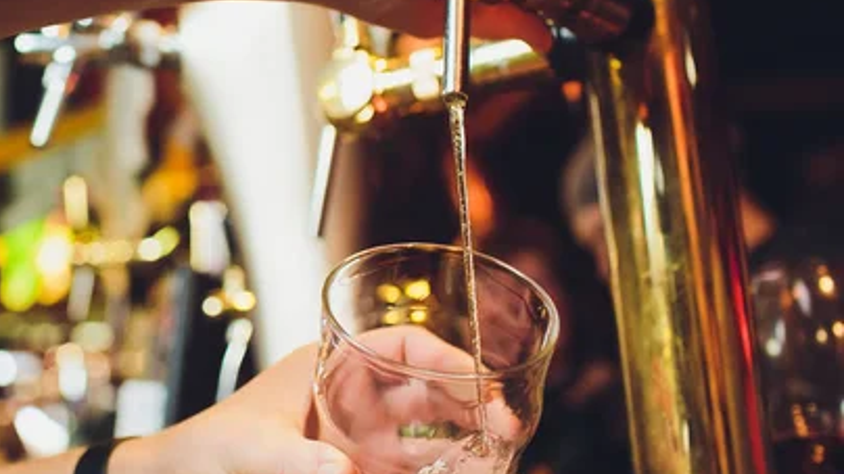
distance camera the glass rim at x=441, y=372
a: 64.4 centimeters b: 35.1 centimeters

a

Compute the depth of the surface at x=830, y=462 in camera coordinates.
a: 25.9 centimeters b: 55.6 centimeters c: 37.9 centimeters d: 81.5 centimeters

d

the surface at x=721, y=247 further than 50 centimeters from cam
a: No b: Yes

b

